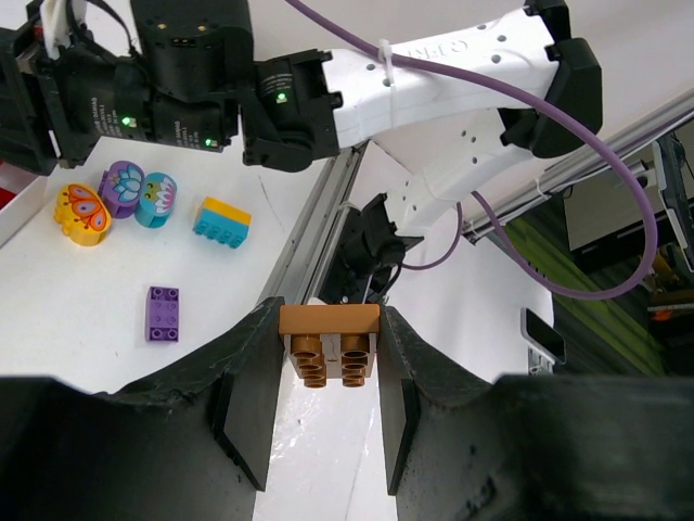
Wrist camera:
Operator: Ranking the objects by how close they appear to the image's bottom edge, closest first, does the blue-and-yellow brick seen at 222,221 rank above the orange-brown brick seen at 329,321?
Robot: no
Operator: Pulling a string tight with the purple brick seen at 163,313 as the anchor and the orange-brown brick seen at 329,321 as the far end, which way does it stretch in the image, left or right?
Robot: right
Operator: Knock the blue-and-yellow brick seen at 222,221 into the orange-brown brick seen at 329,321: which way does the orange-brown brick seen at 329,321 go on camera, left or right?
Robot: right
Operator: Scrolling through this picture from its upper end, which of the blue-and-yellow brick seen at 222,221 or the purple brick seen at 163,313 do you come across first?
Robot: the blue-and-yellow brick
Operator: Moving the purple brick seen at 163,313 which way, left or right, would make it less off-centre in the picture?
Robot: right
Operator: To get the blue-and-yellow brick seen at 222,221 more centred, should the arm rotate the camera a bit right?
Robot: no
